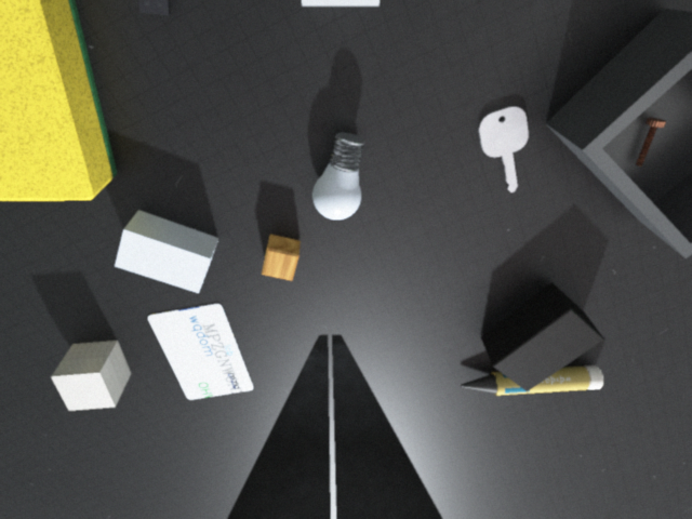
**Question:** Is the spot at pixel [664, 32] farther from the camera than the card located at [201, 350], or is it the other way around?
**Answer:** the card located at [201, 350]

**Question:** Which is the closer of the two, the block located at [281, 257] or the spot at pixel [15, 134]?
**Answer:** the spot at pixel [15, 134]

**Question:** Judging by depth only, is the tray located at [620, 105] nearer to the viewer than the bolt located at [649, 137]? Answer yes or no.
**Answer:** yes

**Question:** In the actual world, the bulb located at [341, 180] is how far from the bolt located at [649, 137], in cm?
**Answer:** 18.0 centimetres

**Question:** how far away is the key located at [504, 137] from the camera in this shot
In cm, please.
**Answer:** 28.3 centimetres

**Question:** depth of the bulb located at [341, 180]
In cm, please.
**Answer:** 27.0 centimetres

